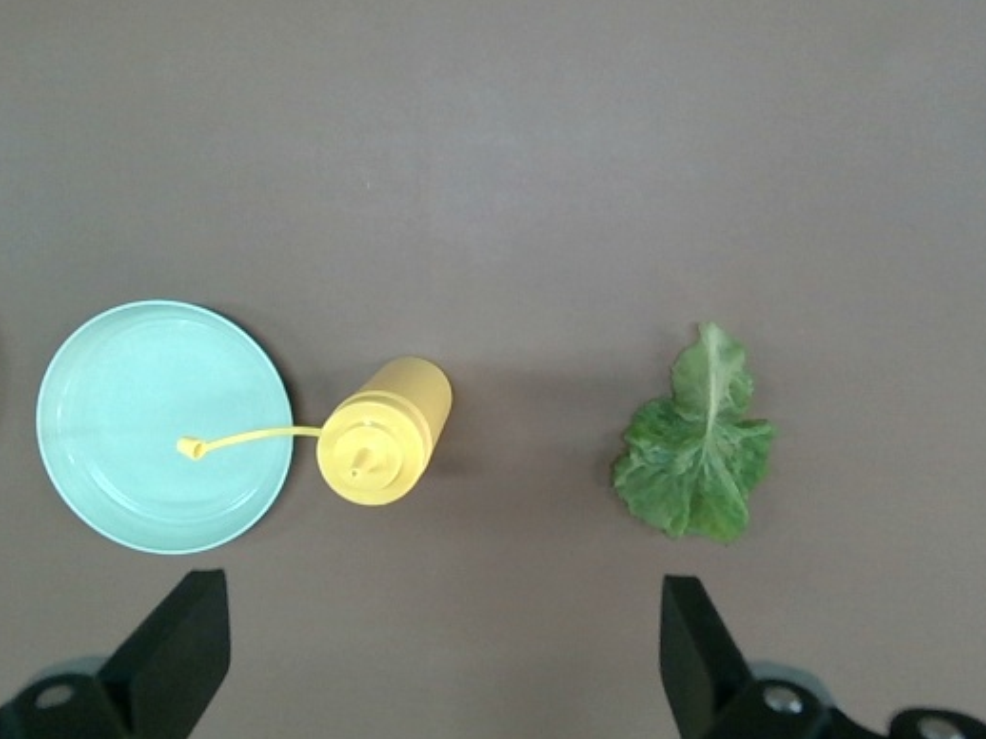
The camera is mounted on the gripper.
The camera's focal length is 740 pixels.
**Question:** With the camera's leftward direction counted as positive, is the sideways correction the gripper needs to line up with the green lettuce leaf negative or positive?
**Answer:** negative

**Question:** Suppose two grippers wait at opposite side edges of the image. Which one, right or left, has the shorter reach to the green lettuce leaf?
**Answer:** right

